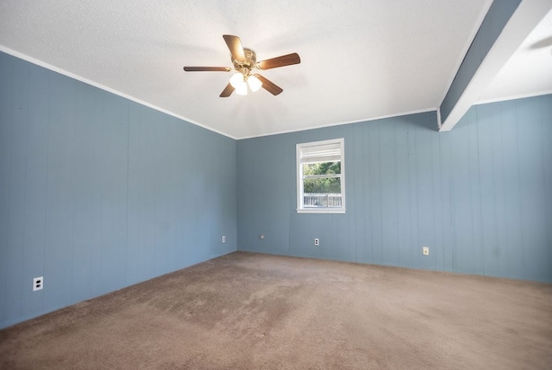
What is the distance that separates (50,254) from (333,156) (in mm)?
4209

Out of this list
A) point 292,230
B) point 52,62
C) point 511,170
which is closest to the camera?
point 52,62

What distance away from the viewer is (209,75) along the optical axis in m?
2.52

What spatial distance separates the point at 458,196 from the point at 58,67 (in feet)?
17.7

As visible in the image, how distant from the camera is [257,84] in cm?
211

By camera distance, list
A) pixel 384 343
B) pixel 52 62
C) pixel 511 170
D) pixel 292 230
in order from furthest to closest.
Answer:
pixel 292 230
pixel 511 170
pixel 52 62
pixel 384 343

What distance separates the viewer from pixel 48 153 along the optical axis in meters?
2.28

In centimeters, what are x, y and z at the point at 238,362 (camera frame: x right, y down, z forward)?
(-27, 126, 158)

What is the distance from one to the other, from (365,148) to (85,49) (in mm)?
3977

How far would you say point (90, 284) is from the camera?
8.36 feet

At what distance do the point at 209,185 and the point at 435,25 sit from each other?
3859 mm

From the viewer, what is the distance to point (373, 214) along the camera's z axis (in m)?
3.95

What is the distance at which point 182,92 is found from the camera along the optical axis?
2942 mm

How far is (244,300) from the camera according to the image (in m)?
2.56

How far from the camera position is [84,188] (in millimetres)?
2536

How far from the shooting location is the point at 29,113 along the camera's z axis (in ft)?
7.07

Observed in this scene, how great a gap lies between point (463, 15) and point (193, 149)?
380 centimetres

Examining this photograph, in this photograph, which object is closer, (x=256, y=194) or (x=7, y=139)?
(x=7, y=139)

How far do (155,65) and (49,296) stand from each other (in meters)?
2.61

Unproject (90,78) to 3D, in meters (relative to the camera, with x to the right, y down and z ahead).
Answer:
(-2.17, -1.24, 2.57)

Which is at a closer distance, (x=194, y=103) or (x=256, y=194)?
(x=194, y=103)

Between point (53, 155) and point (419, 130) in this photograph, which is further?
point (419, 130)

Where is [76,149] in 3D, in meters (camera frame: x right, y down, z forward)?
(-2.26, -0.40, 2.49)
